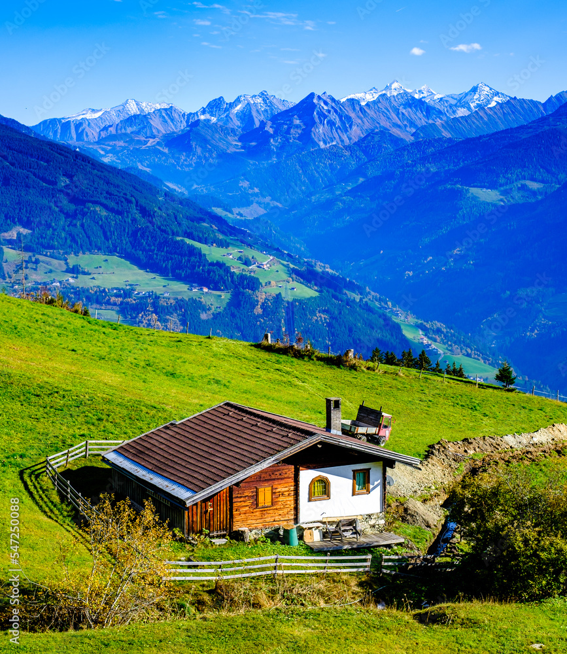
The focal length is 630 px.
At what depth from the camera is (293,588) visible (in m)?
24.2

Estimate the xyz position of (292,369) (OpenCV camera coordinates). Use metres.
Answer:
(0.88, 4.36, 65.19)

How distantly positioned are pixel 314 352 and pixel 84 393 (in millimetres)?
33207

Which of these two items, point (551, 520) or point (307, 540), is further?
point (307, 540)

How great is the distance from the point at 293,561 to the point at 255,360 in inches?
1551

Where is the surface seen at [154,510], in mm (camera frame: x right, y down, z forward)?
(-5941, 8417, 28922)

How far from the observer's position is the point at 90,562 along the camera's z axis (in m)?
24.0

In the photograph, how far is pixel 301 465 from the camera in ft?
101

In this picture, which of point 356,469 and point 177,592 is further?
point 356,469

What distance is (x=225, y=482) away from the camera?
28.0m

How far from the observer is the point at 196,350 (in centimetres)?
6450

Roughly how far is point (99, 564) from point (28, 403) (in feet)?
65.1

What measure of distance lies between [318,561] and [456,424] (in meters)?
31.5

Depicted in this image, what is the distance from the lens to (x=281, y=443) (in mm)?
30344

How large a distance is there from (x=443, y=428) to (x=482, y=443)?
4159 mm

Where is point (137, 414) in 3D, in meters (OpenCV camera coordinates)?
(-9.64, 5.75, 41.50)

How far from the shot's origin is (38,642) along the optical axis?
1788cm

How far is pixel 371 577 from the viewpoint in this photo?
27562mm

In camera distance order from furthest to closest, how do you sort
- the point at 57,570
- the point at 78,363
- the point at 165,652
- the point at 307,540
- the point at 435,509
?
the point at 78,363 > the point at 435,509 > the point at 307,540 > the point at 57,570 > the point at 165,652

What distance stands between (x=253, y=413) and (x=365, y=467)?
6.51 m

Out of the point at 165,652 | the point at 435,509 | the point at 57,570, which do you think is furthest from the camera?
the point at 435,509

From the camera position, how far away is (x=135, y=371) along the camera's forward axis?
53.2 m
